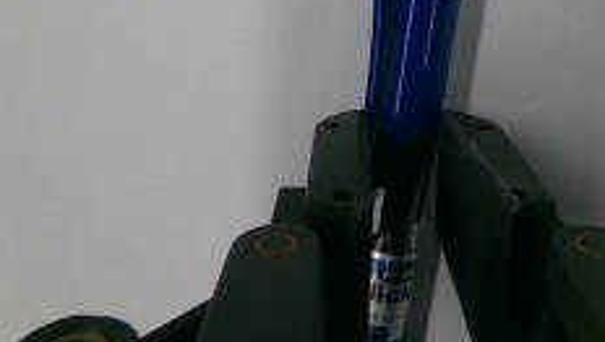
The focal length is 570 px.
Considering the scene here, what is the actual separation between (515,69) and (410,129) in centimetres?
2.6

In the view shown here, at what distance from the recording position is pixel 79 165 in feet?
0.555

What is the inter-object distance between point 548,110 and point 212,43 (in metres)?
0.077

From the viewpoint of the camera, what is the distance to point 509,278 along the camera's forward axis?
7.3 cm

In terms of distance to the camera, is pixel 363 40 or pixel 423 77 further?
pixel 363 40

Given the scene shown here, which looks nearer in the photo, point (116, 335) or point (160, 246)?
point (116, 335)

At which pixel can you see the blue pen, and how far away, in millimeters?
[413,9], 83 millimeters

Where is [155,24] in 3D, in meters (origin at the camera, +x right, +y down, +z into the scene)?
(-0.036, -0.036, 0.142)

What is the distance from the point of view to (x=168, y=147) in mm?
149

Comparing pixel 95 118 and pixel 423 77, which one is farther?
pixel 95 118

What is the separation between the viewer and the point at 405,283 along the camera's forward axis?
96mm

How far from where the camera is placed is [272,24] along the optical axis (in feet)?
0.407

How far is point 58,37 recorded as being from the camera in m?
0.162

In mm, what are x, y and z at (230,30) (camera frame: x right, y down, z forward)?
(-16, -32, 130)

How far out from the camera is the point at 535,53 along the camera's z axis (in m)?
0.096

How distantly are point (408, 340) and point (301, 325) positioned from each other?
2.73 inches

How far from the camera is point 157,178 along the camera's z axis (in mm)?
153

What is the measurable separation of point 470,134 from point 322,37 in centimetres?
4.6
